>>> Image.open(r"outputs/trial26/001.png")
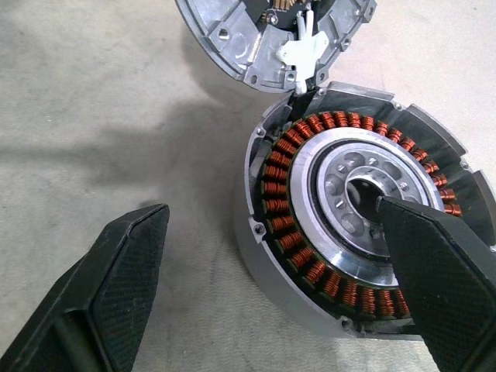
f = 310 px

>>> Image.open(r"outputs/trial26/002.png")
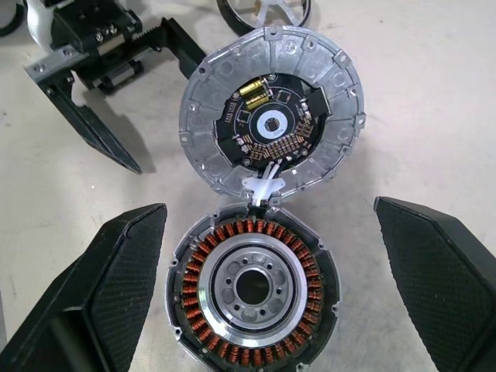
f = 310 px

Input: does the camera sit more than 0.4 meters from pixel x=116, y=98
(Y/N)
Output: N
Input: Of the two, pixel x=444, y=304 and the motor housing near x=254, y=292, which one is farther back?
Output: motor housing near x=254, y=292
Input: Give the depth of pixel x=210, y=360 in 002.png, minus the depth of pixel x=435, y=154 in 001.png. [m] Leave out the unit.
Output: 0.022
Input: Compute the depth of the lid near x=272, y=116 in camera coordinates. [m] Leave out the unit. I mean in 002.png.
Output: 0.148
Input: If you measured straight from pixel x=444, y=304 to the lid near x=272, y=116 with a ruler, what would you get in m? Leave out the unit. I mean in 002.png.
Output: 0.105
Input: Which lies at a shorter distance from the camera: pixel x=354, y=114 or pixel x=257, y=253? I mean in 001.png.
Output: pixel x=257, y=253
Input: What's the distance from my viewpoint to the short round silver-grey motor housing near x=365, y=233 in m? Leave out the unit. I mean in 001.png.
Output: 0.098
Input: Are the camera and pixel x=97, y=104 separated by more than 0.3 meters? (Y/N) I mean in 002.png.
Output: N
